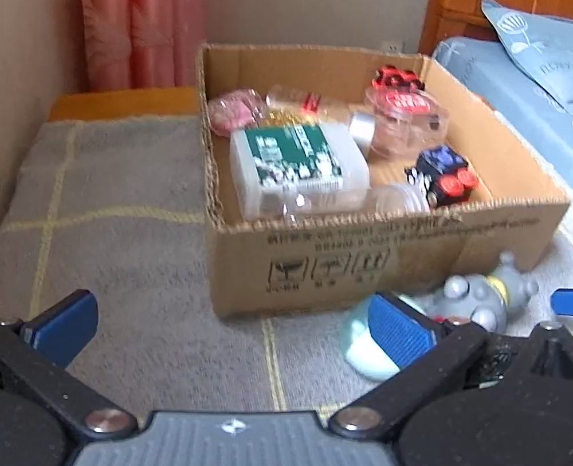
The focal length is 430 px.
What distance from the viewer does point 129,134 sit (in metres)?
0.36

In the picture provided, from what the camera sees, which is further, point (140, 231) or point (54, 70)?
point (54, 70)

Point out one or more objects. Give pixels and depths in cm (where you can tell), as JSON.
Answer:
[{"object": "green toy", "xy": [370, 353]}, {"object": "box", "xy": [353, 262], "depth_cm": 23.6}, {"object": "grey checked rug", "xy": [124, 210], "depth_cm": 29.7}, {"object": "white-and-green container", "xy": [295, 164], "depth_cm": 26.9}]

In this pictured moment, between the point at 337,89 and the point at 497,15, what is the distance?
96.1 cm

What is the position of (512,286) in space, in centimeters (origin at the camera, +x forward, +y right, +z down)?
(25.2, 14.9, 3.8)

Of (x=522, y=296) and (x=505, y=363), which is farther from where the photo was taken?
(x=522, y=296)

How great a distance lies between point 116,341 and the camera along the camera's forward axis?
0.746ft

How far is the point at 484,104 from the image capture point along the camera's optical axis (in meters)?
0.35

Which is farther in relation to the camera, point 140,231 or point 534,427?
point 140,231

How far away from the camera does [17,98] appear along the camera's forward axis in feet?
1.08

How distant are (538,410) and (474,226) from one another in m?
0.20

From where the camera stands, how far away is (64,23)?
45.1 cm

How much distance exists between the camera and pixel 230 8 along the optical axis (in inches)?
43.43

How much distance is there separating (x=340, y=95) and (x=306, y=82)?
41mm

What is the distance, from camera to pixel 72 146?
0.34m

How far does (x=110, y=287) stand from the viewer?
0.822 feet

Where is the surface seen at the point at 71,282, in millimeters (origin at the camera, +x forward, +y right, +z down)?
(248, -136, 34)

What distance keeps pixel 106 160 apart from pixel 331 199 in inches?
7.66
